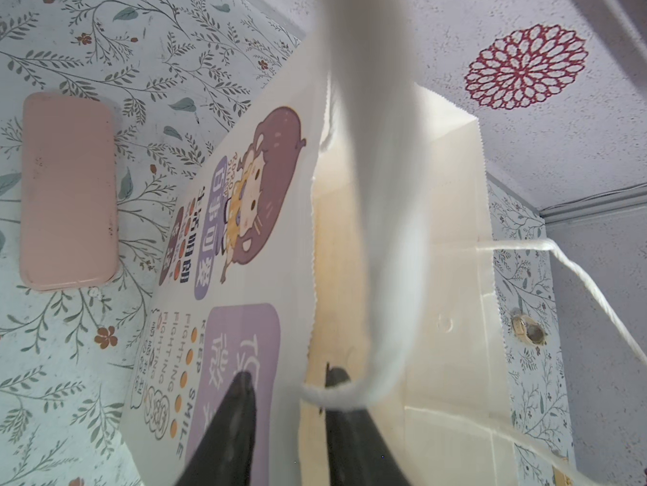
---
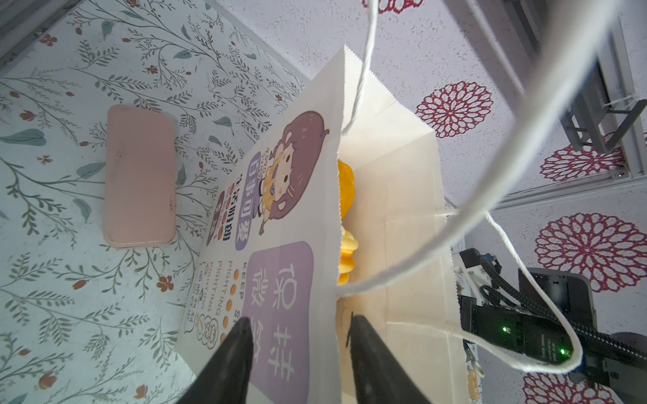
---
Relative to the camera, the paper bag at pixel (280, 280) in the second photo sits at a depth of 122 mm.
